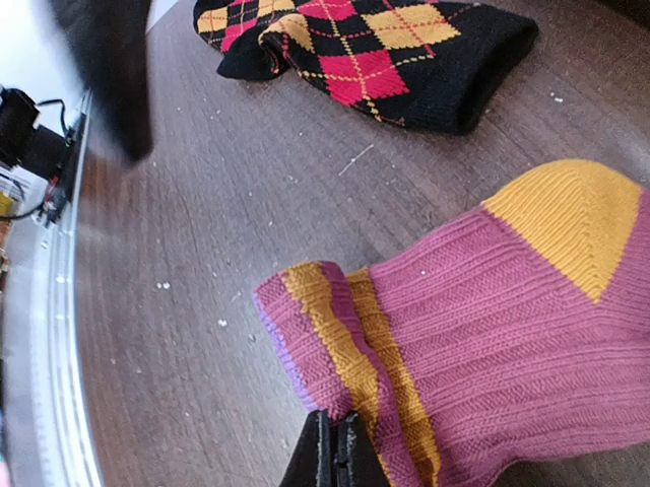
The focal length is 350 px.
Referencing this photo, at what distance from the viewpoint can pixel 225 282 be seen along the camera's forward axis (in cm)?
14.7

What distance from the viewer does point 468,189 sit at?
0.11 meters

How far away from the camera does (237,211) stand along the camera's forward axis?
158mm

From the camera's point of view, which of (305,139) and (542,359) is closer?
(542,359)

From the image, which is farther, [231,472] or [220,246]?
[220,246]

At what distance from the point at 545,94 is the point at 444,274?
0.08 metres

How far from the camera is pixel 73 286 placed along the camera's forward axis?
0.24 meters

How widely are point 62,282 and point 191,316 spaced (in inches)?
8.44

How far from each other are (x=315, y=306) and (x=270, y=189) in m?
0.08

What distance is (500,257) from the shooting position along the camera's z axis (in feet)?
0.29

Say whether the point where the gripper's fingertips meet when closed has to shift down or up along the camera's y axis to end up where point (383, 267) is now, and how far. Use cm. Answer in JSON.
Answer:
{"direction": "up", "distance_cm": 4.6}

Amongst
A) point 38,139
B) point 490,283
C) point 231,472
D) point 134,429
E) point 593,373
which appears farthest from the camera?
point 38,139

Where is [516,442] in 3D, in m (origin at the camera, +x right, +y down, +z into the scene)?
(0.049, 0.053, 0.071)

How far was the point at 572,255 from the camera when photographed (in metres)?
0.08

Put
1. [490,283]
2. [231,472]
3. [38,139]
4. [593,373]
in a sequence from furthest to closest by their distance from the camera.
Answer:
[38,139]
[231,472]
[490,283]
[593,373]

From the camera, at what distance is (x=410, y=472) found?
0.249 ft

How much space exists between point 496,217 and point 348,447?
2.95 inches

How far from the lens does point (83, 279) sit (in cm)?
23.0

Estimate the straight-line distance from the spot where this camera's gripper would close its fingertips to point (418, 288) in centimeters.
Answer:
4.8

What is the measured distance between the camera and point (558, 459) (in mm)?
67

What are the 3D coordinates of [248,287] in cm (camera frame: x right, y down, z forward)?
(-3.4, 1.9, 14.0)

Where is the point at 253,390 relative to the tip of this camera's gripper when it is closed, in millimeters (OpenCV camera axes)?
(-31, 3, 30)

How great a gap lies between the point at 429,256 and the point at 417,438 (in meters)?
0.05

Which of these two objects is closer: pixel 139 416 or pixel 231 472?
pixel 231 472

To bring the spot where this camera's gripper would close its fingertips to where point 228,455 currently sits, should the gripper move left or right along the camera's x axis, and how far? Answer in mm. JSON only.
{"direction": "left", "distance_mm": 43}

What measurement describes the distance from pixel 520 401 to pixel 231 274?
0.399ft

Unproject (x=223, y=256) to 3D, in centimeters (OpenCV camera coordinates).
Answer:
(-4.9, 0.7, 15.3)
